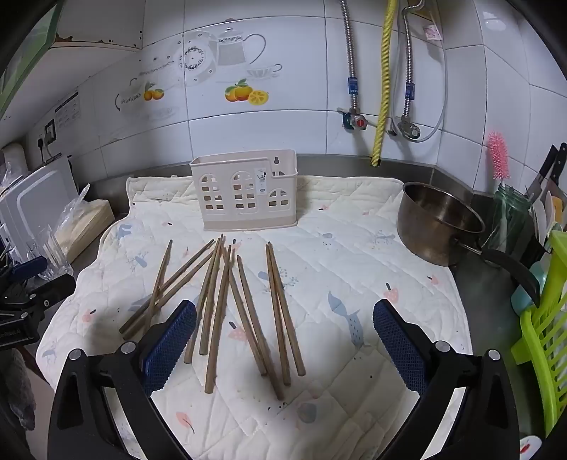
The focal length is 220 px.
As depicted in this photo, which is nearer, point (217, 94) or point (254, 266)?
point (254, 266)

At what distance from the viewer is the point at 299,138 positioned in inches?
18.52

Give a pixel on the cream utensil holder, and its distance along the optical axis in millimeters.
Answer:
(243, 191), 383 millimeters

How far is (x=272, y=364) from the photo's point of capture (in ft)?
0.683

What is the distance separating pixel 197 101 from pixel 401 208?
508 mm

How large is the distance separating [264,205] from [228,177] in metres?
0.087

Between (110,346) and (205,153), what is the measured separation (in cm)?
46.7

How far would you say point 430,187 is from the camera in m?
0.398

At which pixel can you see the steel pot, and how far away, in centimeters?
[439,222], 27.5 centimeters

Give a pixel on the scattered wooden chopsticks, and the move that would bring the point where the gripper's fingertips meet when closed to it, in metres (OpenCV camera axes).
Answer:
(241, 308), offset (-0.055, 0.051, 0.142)

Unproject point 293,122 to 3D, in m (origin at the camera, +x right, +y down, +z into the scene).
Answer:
(0.024, -0.271, 0.450)

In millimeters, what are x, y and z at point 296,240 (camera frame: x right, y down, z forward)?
(25, -1, 397)

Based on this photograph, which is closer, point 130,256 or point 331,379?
point 331,379

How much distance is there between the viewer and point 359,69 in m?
0.359

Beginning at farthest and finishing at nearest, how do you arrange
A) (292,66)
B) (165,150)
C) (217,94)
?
(165,150) > (217,94) > (292,66)

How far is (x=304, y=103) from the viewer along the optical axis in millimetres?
420

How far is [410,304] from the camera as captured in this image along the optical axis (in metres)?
0.261

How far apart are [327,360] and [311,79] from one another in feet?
1.707

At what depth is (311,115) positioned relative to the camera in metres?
0.437

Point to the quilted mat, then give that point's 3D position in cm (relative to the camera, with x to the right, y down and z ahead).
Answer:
(354,247), at (12.8, 1.2, 37.3)

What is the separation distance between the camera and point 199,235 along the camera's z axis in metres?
0.418
